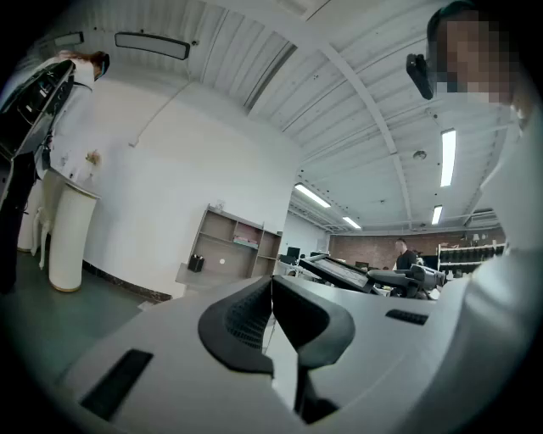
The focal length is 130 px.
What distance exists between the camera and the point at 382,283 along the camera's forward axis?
0.18 m

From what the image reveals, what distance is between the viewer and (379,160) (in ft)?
1.90

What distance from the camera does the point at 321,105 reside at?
1.030 feet

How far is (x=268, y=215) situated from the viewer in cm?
37.0

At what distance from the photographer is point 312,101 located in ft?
0.94

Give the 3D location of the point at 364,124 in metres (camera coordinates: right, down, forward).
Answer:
(0.419, -0.415, 0.428)

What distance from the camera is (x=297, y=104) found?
11.90 inches

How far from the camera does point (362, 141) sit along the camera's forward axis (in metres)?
0.47

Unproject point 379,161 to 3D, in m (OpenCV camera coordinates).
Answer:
(0.632, -0.319, 0.583)

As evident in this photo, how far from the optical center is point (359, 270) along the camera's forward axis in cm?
21.3

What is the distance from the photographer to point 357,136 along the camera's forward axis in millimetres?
440
